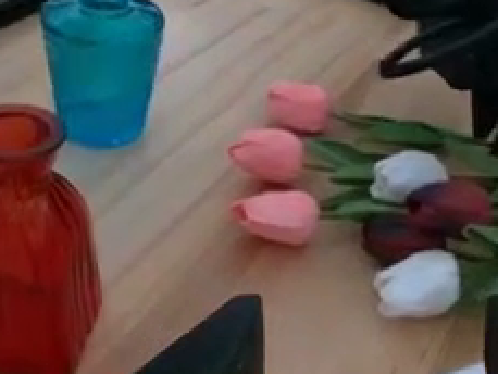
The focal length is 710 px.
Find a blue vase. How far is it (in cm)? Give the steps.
Pixel: (101, 20)
Edge pixels: (48, 57), (157, 57)
Size in pixels = 157 − 48 = 109 px
True size ≈ 6.2 cm
Depth = focal length × true size / size in pixels = 710 × 6.2 / 109 = 40.4 cm
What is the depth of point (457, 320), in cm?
37.9
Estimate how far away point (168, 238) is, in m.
0.388
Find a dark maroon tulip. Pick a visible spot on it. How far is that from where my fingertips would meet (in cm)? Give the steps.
Where the fingertips would meet: pixel (380, 331), depth ≈ 11.0 cm
Dark maroon tulip: pixel (449, 205), depth ≈ 37.9 cm
Ahead = object depth − fingertip depth = 37.9 − 11.0 = 26.9 cm
Right of the fingertips ≈ 6.2 cm
Down from the fingertips ≈ -2.1 cm
Total distance = √(ahead² + right² + down²) = √(26.9² + 6.2² + (-2.1)²) = 27.7 cm
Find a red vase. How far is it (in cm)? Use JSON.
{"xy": [22, 268], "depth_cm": 27.4}
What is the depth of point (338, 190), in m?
0.451
